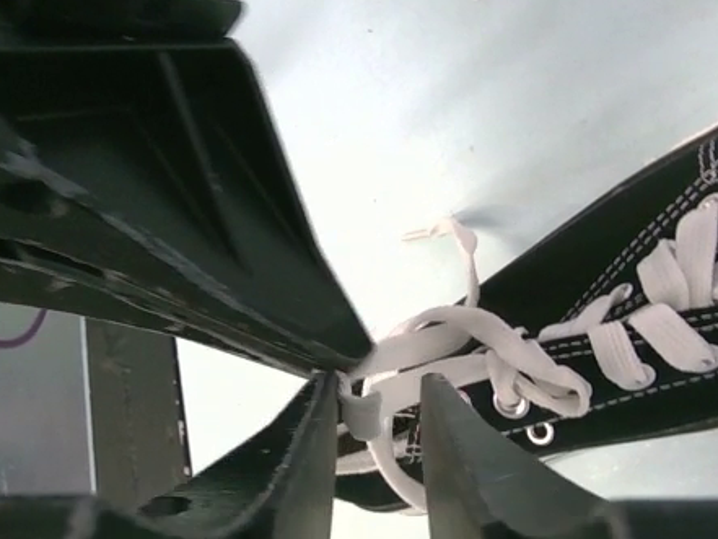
> How far away from the viewer does the surface at (365, 251) sit in cm? Return JSON.
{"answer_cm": 31.6}
> i need the depth for the surface at (564, 300)
[cm] Return JSON.
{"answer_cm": 19.8}
> Who's closer to the camera, the surface at (113, 497) or the surface at (235, 254)? Return JSON.
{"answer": "surface at (235, 254)"}
> What's the z-distance of the surface at (272, 385) from the camera in cm? Return JSON.
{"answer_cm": 34.9}
